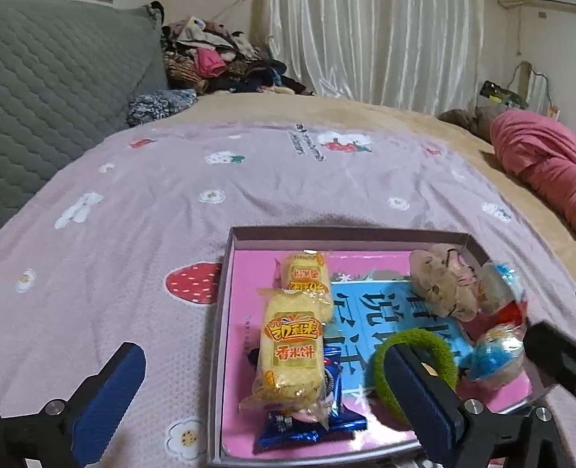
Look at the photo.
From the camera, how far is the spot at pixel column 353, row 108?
114.3 centimetres, roughly.
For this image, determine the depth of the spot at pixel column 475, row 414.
Maybe 5.8 centimetres.
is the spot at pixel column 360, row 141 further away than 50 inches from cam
no
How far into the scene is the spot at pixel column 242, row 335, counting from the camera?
22.1 centimetres.
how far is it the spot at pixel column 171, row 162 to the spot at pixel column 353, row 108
Approximately 92.4 centimetres.
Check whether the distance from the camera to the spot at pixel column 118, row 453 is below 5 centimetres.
no
